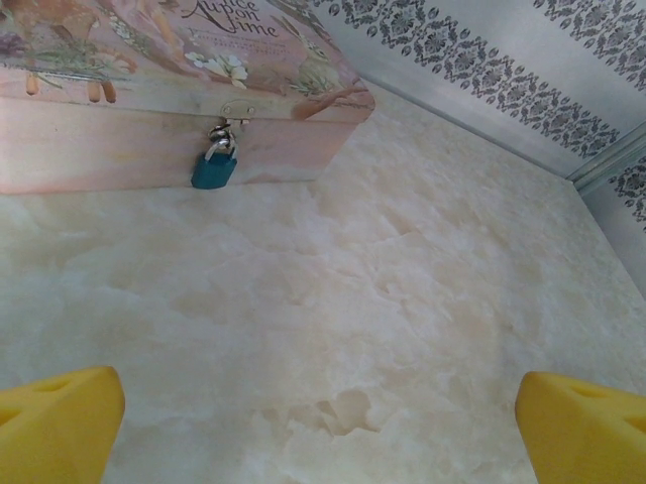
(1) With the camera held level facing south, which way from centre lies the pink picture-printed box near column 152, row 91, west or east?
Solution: East
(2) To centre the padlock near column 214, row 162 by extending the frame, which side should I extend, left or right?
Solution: Left
